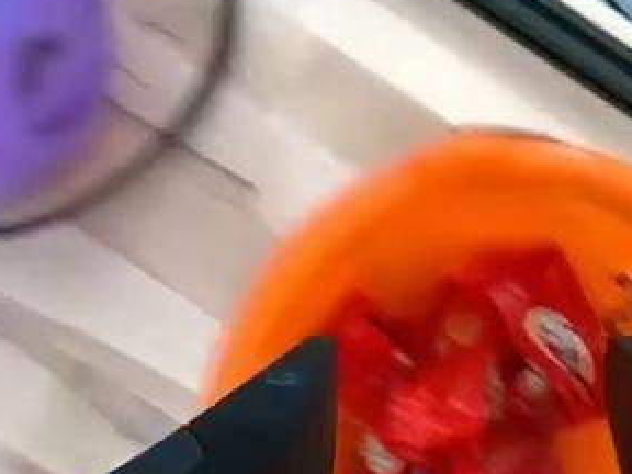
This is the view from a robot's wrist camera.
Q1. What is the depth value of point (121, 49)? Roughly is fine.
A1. 34 centimetres

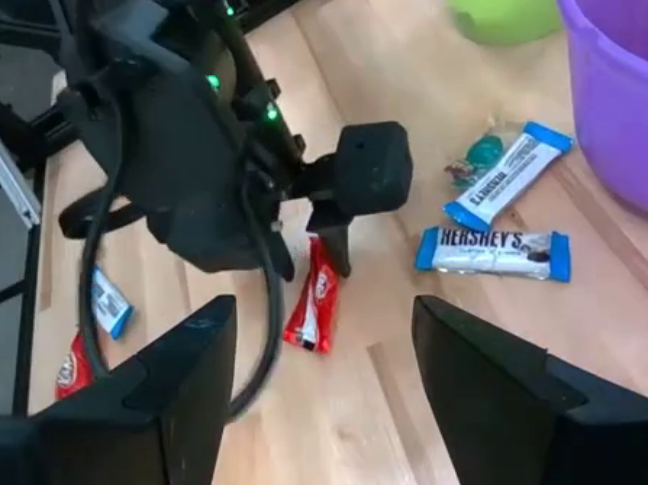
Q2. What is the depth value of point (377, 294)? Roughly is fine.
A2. 34 centimetres

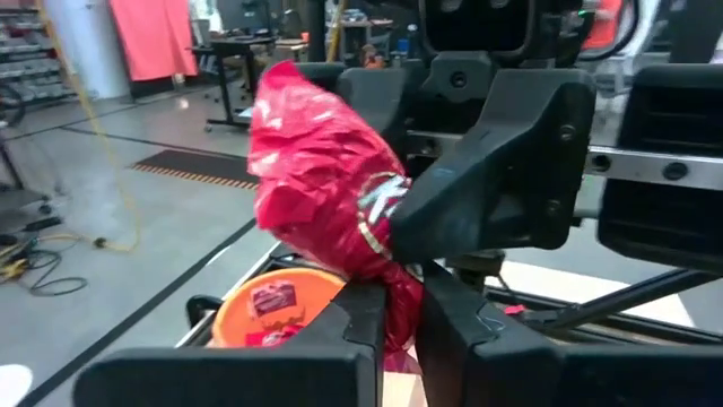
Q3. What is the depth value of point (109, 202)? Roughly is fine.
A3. 276 centimetres

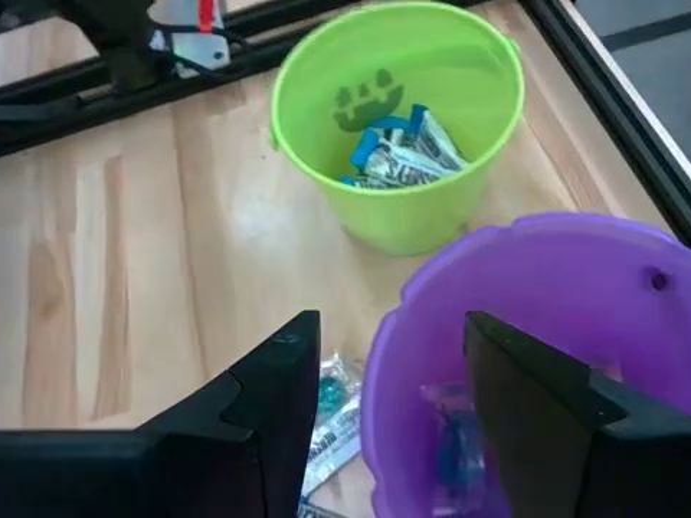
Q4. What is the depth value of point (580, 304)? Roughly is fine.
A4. 25 centimetres

